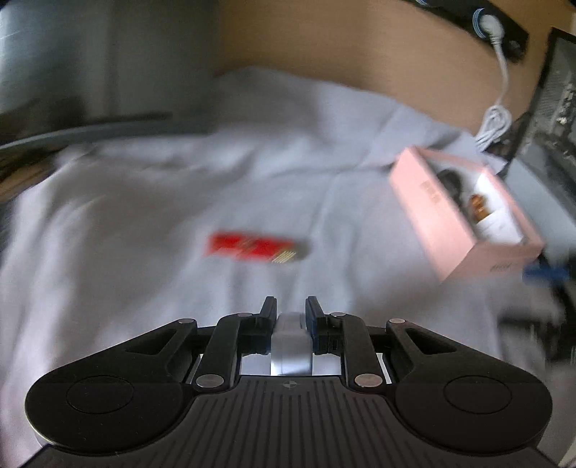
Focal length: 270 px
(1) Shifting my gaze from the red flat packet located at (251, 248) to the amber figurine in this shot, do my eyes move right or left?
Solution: right
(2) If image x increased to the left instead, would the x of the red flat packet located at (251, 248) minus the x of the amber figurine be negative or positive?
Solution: positive
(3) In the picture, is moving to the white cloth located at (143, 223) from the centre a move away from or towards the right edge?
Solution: away from
